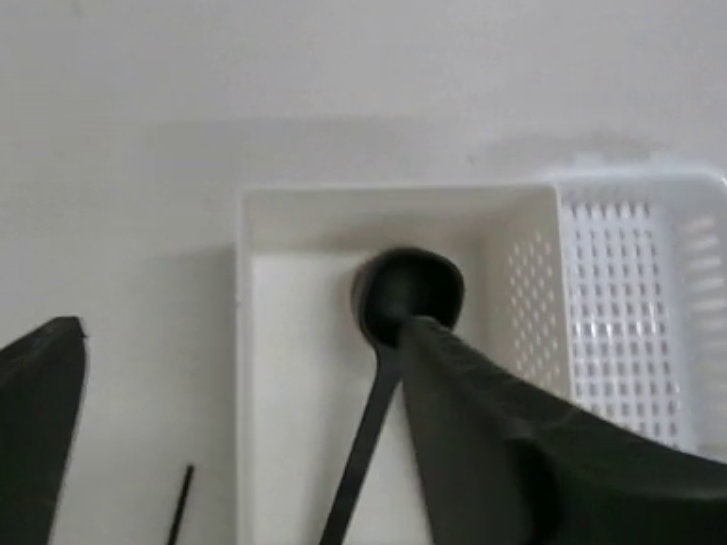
**Question:** Do we move right or left to line up with the black spoon? Answer in JSON.
**Answer:** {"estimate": "right"}

**Question:** Is the perforated basket near (613, 280) right of the gripper or left of it? Answer in JSON.
**Answer:** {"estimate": "right"}

**Question:** Distance the end effector must still advance to draw level with the perforated basket near (613, 280)? Give it in centimetres. Answer in JSON.
**Answer:** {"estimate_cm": 13.5}

**Question:** i need the depth for the black spoon
Give it in centimetres. Answer in JSON.
**Answer:** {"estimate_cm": 31.5}

